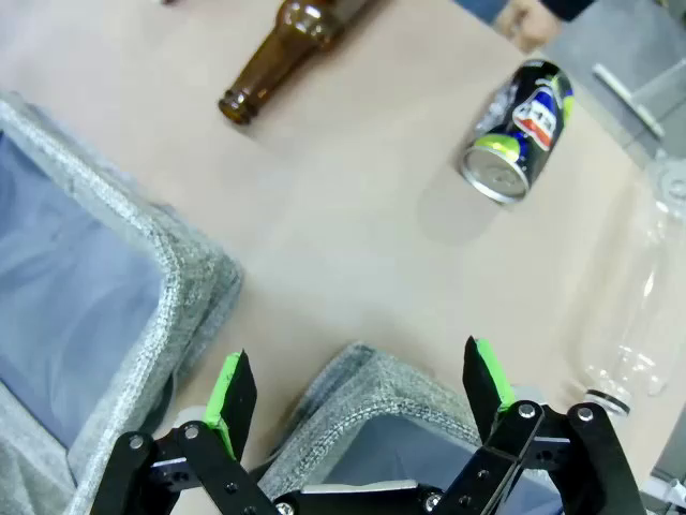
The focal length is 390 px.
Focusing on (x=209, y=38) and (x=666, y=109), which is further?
(x=666, y=109)

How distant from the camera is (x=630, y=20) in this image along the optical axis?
1213mm

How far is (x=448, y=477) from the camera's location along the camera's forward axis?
24.1cm

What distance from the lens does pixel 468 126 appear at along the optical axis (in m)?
0.278

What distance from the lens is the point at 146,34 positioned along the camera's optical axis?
0.254 meters

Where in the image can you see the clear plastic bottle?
[640,311]

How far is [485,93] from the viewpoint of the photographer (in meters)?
0.283

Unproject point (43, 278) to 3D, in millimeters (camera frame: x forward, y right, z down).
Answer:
(220, -213, 10)

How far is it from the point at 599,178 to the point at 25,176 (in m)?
0.475

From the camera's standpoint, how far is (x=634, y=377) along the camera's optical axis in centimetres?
27.8

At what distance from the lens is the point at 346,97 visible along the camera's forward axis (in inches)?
10.53

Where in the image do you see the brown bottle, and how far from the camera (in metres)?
(281, 52), 0.227 metres

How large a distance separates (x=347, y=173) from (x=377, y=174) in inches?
0.82

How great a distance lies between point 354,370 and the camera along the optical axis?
0.230 metres

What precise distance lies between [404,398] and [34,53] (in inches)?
16.03

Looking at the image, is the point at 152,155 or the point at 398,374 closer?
the point at 398,374

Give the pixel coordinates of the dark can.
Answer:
(517, 129)

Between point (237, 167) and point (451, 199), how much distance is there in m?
0.151

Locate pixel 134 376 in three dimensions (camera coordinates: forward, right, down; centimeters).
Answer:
(13.3, -8.1, 4.3)

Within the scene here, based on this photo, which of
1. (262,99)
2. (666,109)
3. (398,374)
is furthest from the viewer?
(666,109)
